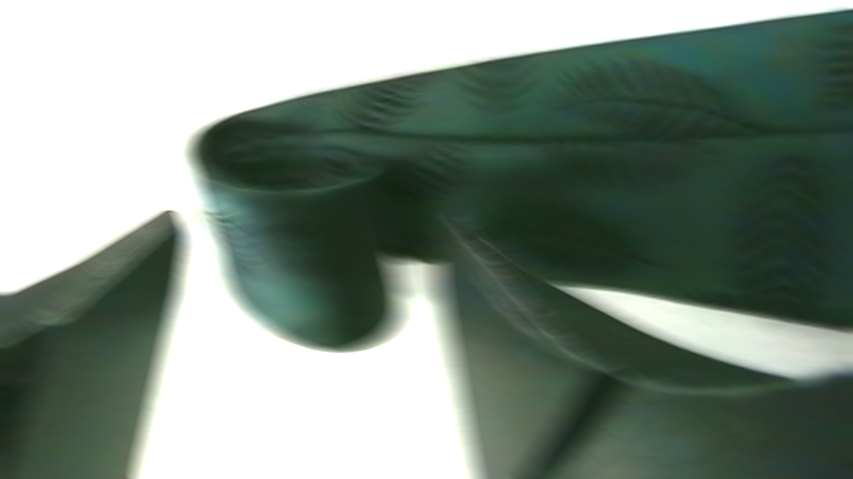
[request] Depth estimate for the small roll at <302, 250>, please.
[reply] 6.2in
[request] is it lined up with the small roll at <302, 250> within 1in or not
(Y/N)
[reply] Y
